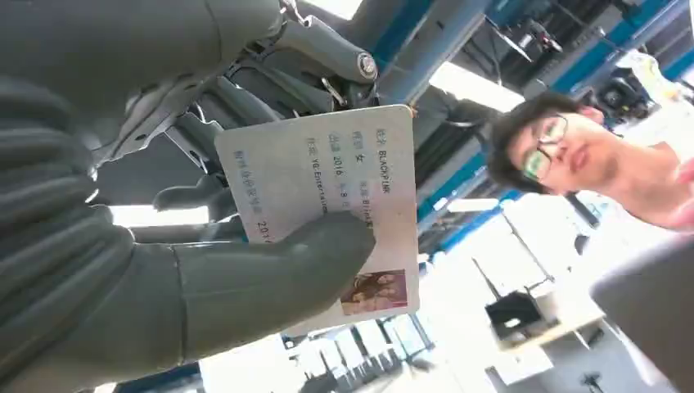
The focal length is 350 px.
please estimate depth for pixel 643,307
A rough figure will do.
~16 centimetres.
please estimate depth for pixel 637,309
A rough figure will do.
~17 centimetres.
